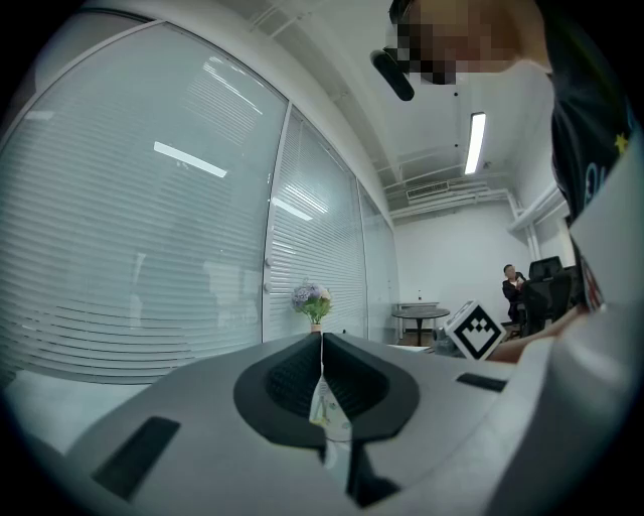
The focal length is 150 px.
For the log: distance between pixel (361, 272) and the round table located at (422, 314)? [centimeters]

About 120.9 cm.

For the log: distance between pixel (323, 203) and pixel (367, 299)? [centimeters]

About 98.7 cm.

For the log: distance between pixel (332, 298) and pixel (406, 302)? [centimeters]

About 269.0 cm.

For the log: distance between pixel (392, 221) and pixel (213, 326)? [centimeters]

About 393.2 cm.

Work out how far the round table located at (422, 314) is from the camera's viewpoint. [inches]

About 68.4 in.

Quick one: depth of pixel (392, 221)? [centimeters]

About 351.2 cm.

